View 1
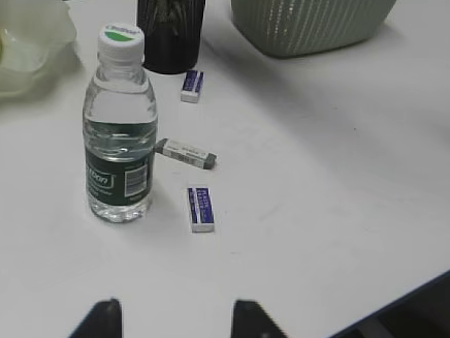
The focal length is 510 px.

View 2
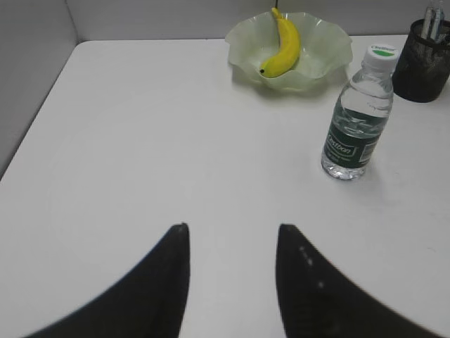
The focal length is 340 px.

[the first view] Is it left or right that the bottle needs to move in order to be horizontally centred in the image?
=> right
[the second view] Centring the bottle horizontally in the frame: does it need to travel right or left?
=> left
